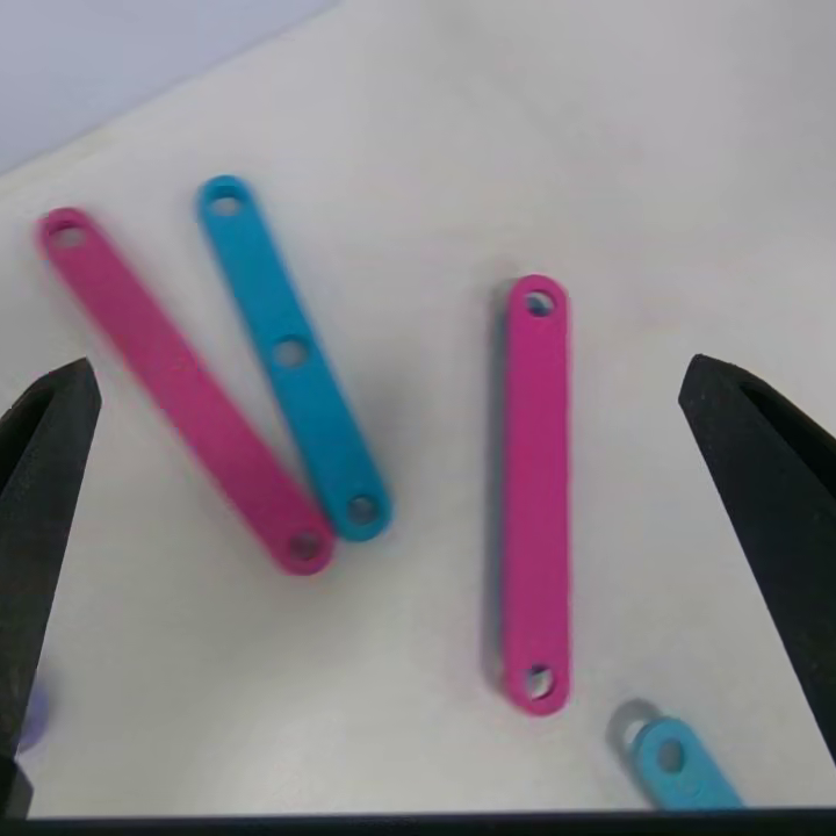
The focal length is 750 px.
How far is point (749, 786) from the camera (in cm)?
22.3
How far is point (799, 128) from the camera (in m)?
0.29
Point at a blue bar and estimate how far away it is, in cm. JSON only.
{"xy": [290, 353], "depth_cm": 22.8}
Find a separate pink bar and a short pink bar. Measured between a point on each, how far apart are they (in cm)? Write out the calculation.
Separate pink bar: pixel (535, 494), depth ≈ 22.3 cm
Short pink bar: pixel (184, 389), depth ≈ 21.4 cm
Offset in the image plane ≈ 10.7 cm
Depth offset = 22.3 - 21.4 = 0.9 cm
Total distance = sqrt(offset in the image plane^2 + depth offset^2) = sqrt(10.7^2 + 0.9^2) = 10.7 cm
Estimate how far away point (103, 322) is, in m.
0.22
